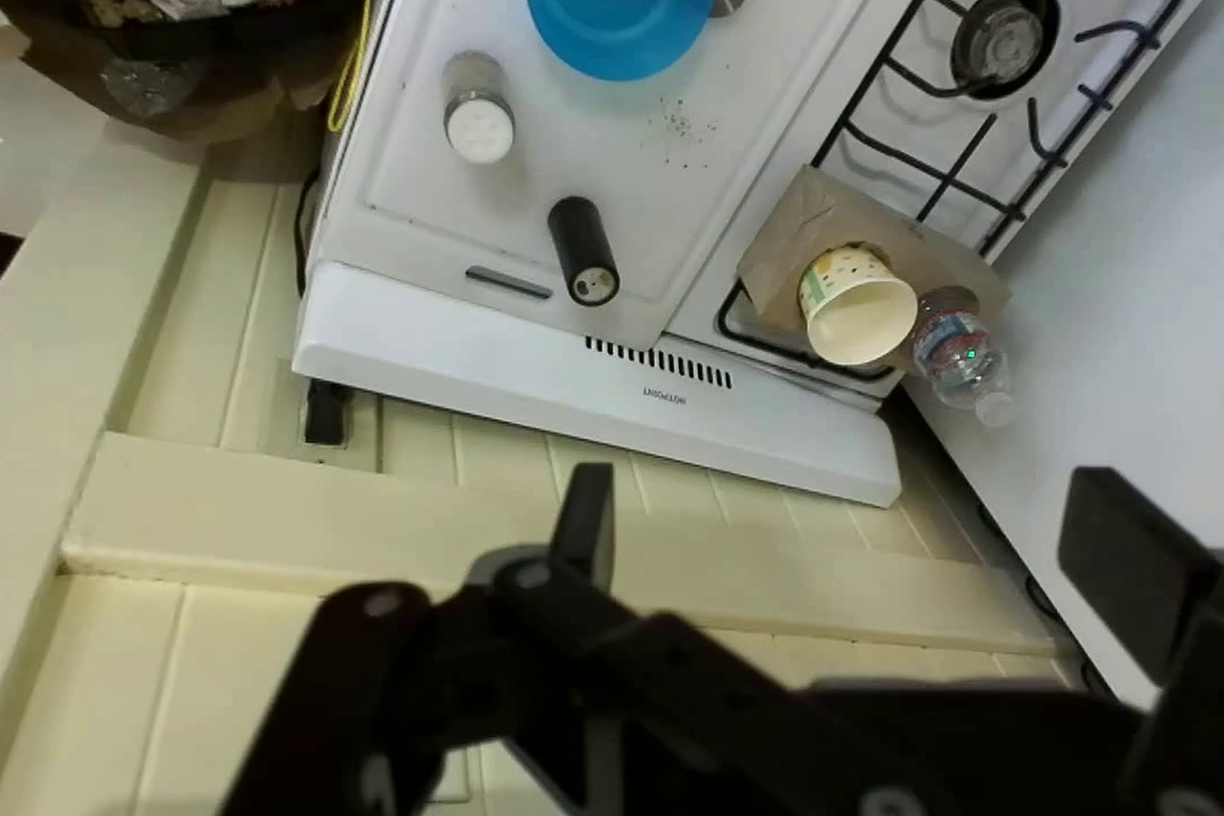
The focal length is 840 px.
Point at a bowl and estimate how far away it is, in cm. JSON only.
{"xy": [622, 30], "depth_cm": 56.7}
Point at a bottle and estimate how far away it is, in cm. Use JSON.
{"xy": [476, 110], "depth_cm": 50.1}
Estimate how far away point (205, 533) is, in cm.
49.5
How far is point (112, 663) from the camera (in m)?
0.432
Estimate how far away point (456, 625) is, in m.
0.112
